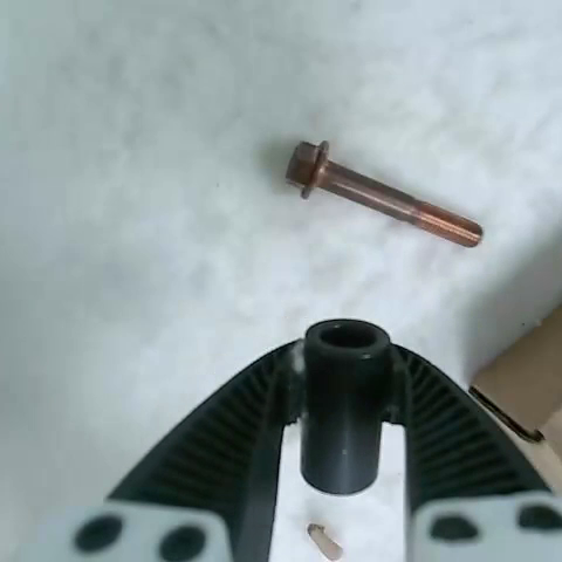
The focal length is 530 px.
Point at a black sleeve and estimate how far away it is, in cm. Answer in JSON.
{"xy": [347, 411], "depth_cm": 12.3}
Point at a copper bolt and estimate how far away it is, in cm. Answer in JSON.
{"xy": [383, 204], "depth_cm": 18.2}
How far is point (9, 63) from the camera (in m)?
0.162
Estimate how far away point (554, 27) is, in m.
0.188
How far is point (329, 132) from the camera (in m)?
0.182
